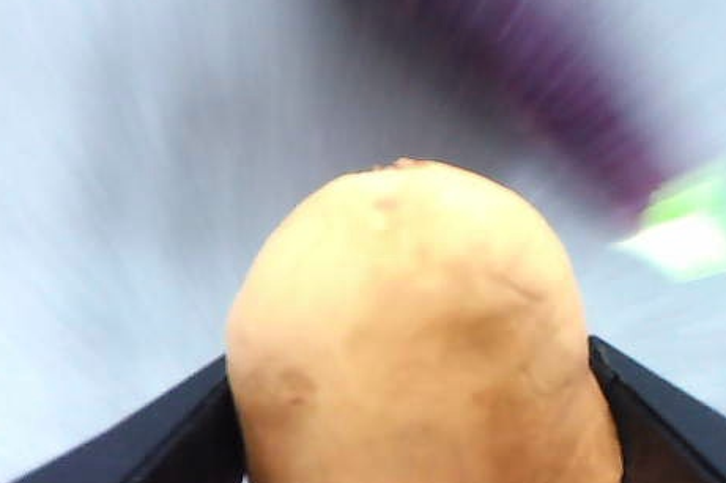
1. Let me know the depth of the potato @ column 419, row 375. [centimetres] No need to be exact. Leave out the unit.
9
